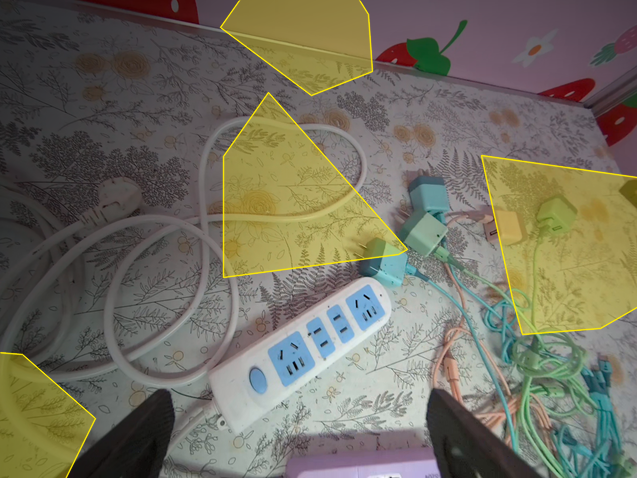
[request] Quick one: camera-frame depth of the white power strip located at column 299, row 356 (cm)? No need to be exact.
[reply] about 24 centimetres
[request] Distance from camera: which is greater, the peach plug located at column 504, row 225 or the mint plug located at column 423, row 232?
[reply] the peach plug
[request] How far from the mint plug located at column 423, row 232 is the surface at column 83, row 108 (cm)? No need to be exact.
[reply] about 40 centimetres
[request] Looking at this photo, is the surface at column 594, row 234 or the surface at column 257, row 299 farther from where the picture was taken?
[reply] the surface at column 594, row 234
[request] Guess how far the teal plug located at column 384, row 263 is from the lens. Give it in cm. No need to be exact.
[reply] about 30 centimetres
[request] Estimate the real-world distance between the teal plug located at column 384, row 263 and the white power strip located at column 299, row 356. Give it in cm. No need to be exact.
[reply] about 13 centimetres
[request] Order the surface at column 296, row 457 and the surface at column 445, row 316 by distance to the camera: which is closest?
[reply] the surface at column 296, row 457
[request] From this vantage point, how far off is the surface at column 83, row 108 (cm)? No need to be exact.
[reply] about 27 centimetres
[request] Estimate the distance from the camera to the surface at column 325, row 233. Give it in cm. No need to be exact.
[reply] about 31 centimetres
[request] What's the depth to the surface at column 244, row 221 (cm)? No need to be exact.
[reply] about 29 centimetres
